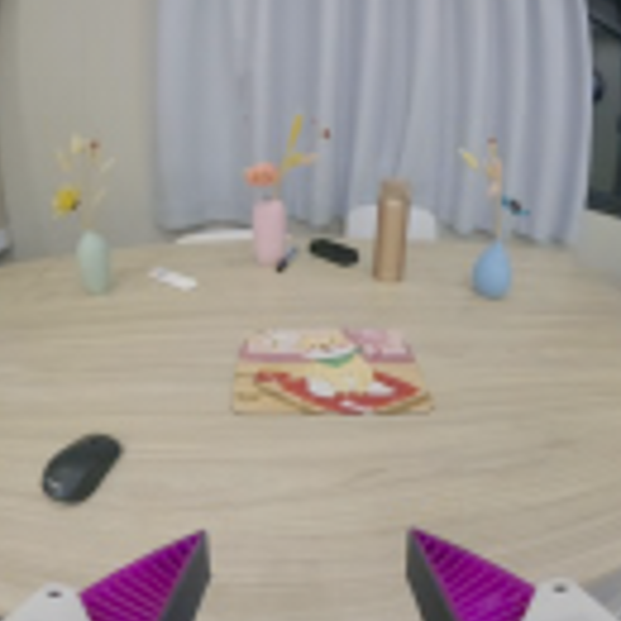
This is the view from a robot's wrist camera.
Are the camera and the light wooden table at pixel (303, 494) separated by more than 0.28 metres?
Yes.
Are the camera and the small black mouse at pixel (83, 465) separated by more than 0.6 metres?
No.
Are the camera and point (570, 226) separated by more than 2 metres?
No.
